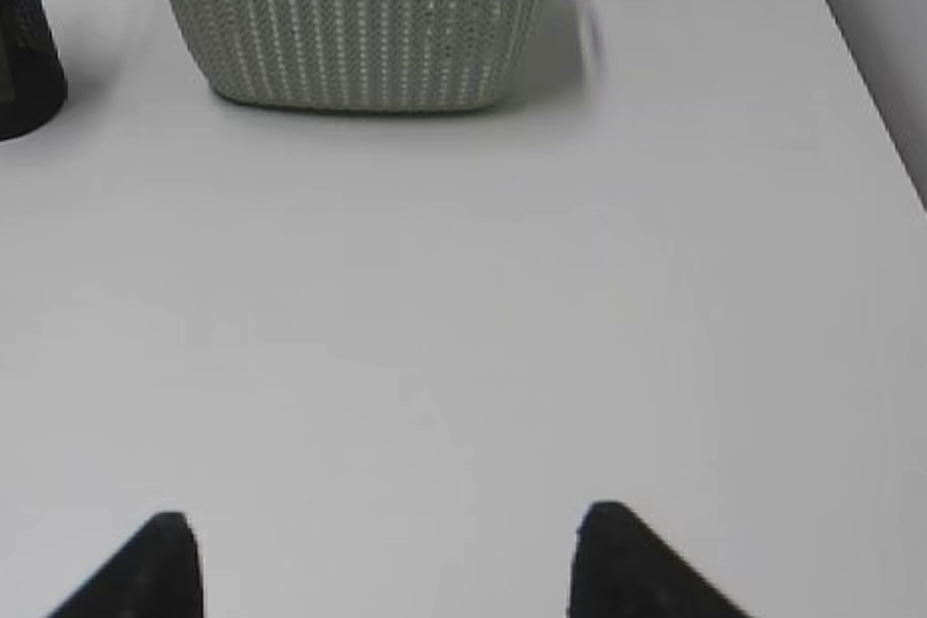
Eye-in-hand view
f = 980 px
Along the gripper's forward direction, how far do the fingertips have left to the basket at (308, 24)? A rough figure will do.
approx. 39 cm
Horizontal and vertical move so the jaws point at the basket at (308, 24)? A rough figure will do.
3 cm left and 3 cm up
